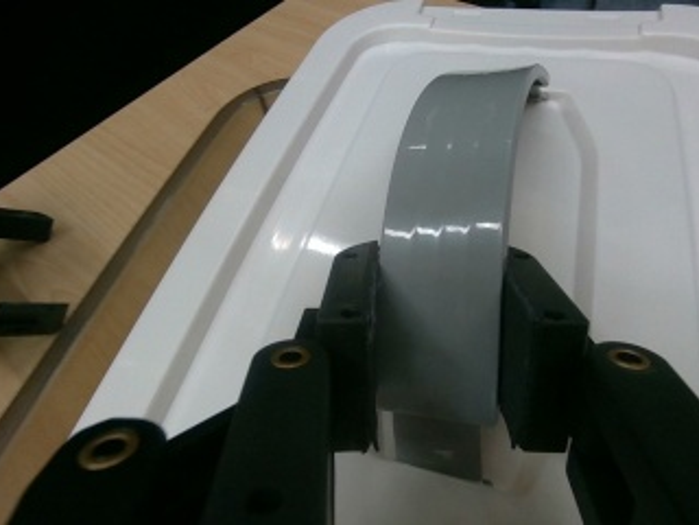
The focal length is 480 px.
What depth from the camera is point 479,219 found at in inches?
4.03

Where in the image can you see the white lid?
[676,219]

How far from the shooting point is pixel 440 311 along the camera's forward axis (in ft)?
0.331

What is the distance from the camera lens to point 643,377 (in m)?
0.065

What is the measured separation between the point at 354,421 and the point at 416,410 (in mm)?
28

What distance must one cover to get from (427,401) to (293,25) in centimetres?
52.0

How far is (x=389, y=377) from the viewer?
108mm

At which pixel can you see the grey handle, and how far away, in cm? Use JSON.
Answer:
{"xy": [446, 252], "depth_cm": 10.3}

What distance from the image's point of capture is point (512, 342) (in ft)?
0.283

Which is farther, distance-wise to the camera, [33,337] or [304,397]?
[33,337]

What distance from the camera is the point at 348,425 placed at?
8.3 centimetres

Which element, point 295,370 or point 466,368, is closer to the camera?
point 295,370

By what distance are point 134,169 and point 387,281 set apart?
38.2cm

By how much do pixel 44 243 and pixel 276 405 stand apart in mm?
402

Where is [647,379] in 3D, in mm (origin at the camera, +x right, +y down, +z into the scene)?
(43, 17, 65)

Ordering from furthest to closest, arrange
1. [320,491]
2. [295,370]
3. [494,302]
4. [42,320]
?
[42,320] → [494,302] → [295,370] → [320,491]

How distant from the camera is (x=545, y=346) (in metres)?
0.074

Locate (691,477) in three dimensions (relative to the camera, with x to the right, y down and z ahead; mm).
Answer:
(36, 23, 48)

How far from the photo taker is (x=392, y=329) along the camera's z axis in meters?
0.107
